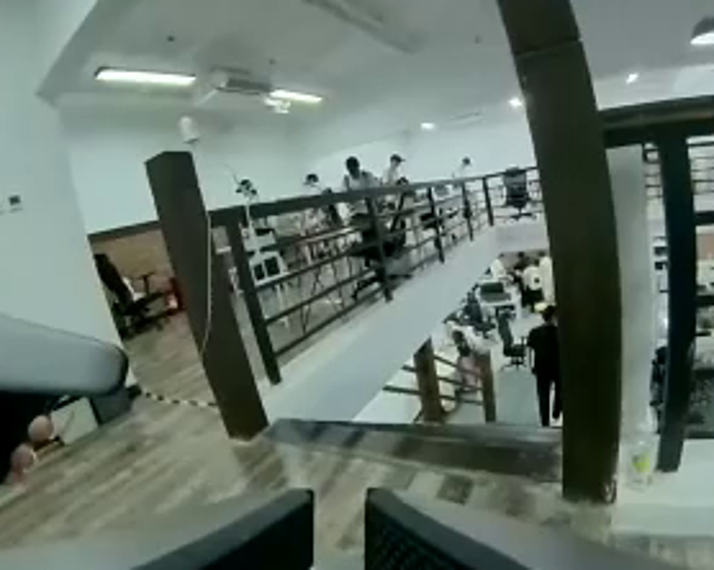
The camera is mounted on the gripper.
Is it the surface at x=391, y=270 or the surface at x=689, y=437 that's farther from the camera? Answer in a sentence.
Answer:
Between the surface at x=391, y=270 and the surface at x=689, y=437, the object deeper in the scene is the surface at x=391, y=270.
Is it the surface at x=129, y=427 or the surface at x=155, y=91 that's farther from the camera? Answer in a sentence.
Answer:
Between the surface at x=129, y=427 and the surface at x=155, y=91, the object deeper in the scene is the surface at x=155, y=91.
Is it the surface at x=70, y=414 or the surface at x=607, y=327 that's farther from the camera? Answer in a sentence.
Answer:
Between the surface at x=70, y=414 and the surface at x=607, y=327, the object deeper in the scene is the surface at x=70, y=414.
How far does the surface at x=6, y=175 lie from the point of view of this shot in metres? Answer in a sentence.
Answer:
The camera sees the surface at x=6, y=175 at a depth of 1.79 m.
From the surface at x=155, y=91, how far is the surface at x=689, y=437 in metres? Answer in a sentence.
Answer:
The vector from the surface at x=155, y=91 to the surface at x=689, y=437 has a length of 5.94 m.
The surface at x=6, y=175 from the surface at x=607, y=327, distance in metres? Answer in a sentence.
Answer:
In the real scene, the surface at x=6, y=175 and the surface at x=607, y=327 are separated by 2.91 m, point to point.
